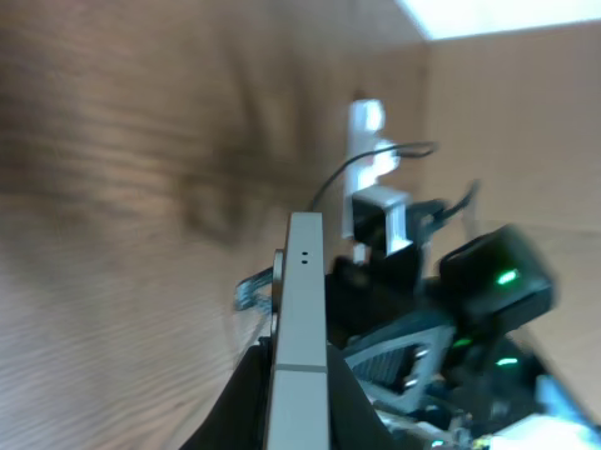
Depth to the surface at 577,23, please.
Around 79.2 centimeters.
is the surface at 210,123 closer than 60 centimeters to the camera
Yes.
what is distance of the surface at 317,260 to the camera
Around 9.8 centimeters.
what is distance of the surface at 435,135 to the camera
Around 95.5 centimeters.
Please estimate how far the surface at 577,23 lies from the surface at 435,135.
Around 33.5 centimeters.
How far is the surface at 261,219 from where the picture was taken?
Around 43.3 centimeters.
